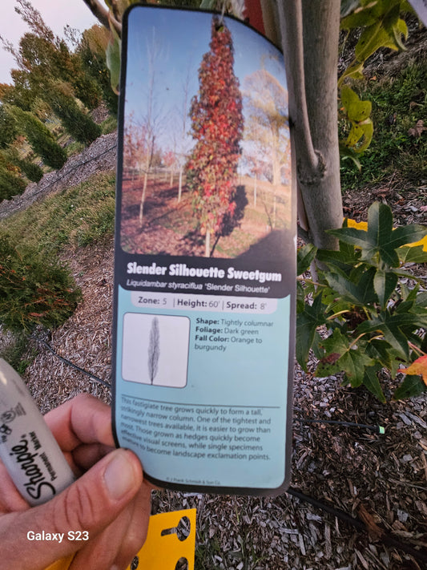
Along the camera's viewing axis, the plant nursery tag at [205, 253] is 0.130m out.
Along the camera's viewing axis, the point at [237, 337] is 0.133m out.
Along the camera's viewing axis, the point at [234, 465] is 0.140m out.
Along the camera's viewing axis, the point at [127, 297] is 0.137m out.
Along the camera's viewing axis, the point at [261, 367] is 0.134m out.
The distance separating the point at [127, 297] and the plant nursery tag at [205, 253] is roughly 0.033m.
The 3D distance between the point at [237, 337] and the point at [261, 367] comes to 0.014m.
